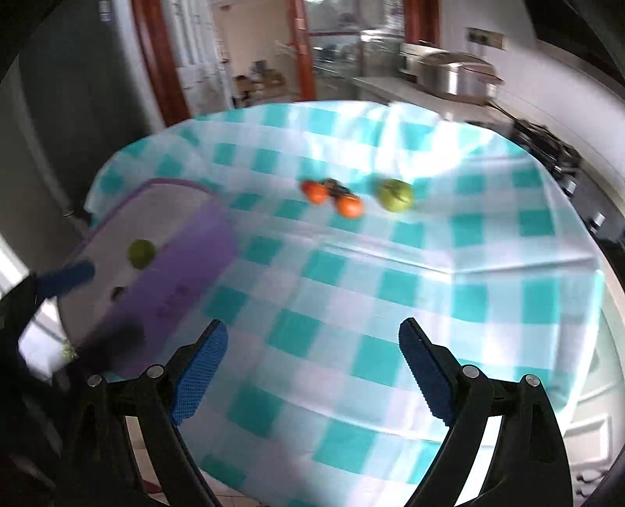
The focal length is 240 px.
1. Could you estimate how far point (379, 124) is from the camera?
0.410 m
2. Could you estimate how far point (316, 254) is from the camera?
0.379 m
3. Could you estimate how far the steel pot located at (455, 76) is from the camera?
0.567 m
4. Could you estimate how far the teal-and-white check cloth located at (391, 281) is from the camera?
0.334 m
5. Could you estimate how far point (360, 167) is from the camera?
0.467 m
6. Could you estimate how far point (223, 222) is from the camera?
0.338 m
